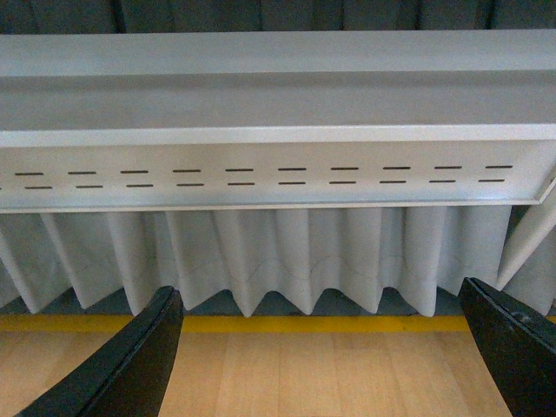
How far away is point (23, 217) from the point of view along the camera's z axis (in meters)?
0.83

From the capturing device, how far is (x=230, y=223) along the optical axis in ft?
2.40

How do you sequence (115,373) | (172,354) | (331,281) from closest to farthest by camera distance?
1. (115,373)
2. (172,354)
3. (331,281)

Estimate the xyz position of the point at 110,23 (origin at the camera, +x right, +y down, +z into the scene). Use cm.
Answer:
(-26.9, -30.5, 55.1)

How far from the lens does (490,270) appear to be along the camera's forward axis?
717 mm

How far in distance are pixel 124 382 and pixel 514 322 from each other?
86mm

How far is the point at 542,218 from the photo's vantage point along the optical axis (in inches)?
24.66

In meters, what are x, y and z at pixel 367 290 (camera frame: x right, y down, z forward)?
(0.193, 0.168, 0.743)

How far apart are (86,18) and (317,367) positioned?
757 millimetres

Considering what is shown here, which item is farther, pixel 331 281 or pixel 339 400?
pixel 331 281

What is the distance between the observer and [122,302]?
2.430 ft

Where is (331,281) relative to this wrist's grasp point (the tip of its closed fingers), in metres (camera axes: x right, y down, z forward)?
(0.109, 0.128, 0.661)

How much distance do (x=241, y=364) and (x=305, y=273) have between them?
23.2 centimetres

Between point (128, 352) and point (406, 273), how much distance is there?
772mm

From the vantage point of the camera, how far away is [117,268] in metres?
0.77

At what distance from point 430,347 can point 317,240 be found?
32.5 cm

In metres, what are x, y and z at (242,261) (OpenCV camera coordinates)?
(-0.080, 0.110, 0.777)

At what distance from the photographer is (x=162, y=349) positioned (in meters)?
0.09

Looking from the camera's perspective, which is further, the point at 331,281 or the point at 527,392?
the point at 331,281

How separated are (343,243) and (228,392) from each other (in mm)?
393

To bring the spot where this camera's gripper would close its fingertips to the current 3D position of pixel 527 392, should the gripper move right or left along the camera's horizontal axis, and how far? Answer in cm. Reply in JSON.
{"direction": "right", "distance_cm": 4.8}

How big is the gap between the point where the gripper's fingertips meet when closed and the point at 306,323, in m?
0.69

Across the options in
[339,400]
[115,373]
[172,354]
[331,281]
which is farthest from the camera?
[331,281]

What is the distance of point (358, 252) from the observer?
0.76 m

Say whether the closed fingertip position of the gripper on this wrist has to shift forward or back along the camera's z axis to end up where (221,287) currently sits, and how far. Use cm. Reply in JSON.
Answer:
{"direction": "forward", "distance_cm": 64.5}

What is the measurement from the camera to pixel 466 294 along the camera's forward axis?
0.324ft

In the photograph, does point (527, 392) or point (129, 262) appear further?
point (129, 262)
